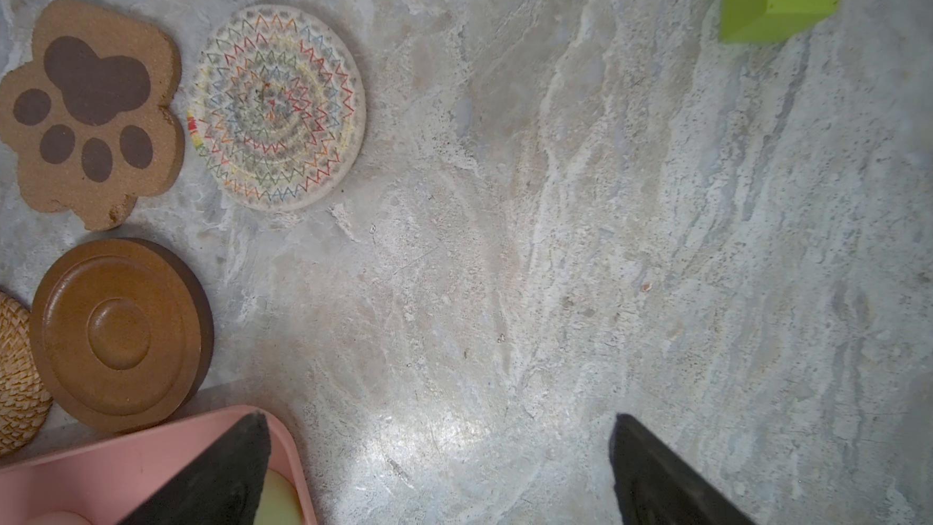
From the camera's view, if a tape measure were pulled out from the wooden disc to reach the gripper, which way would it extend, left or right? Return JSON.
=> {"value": "right"}
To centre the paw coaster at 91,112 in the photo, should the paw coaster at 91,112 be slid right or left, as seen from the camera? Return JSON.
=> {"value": "right"}
